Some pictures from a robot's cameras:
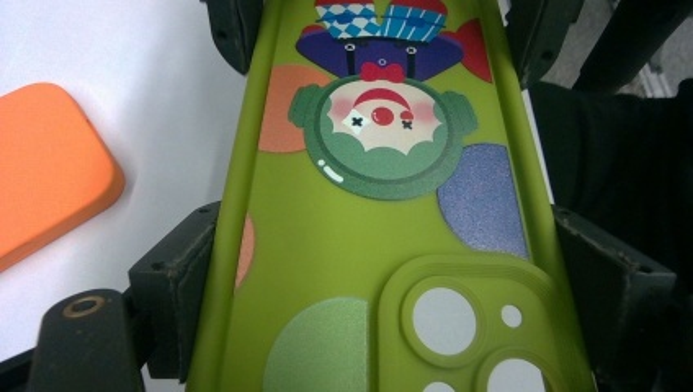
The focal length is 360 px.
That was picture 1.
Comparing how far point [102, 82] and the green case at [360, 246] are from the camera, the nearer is the green case at [360, 246].
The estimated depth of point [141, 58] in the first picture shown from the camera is 19.6 cm.
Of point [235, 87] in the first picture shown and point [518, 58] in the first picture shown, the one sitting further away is point [235, 87] in the first picture shown.
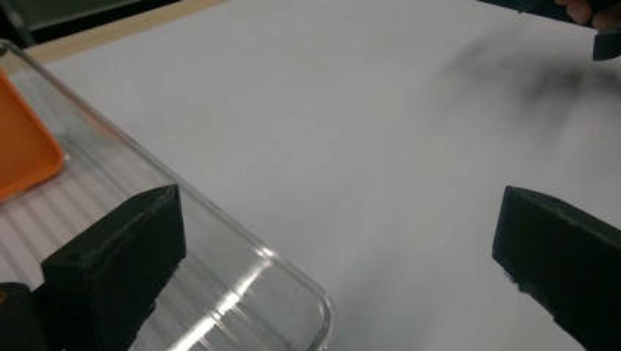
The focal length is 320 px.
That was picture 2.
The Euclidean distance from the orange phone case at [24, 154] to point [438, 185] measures 28.3 cm.
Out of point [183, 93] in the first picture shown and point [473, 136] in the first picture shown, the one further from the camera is point [183, 93] in the first picture shown.
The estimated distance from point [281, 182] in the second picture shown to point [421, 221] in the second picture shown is 9.7 cm.
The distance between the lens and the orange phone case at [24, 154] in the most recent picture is 20.7 cm.
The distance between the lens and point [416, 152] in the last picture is 25.2 cm.
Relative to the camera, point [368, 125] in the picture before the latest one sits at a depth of 8.5 cm.
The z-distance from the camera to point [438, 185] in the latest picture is 23.1 cm.
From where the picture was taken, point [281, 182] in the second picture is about 22.4 cm away.
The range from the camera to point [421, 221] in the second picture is 20.9 cm.
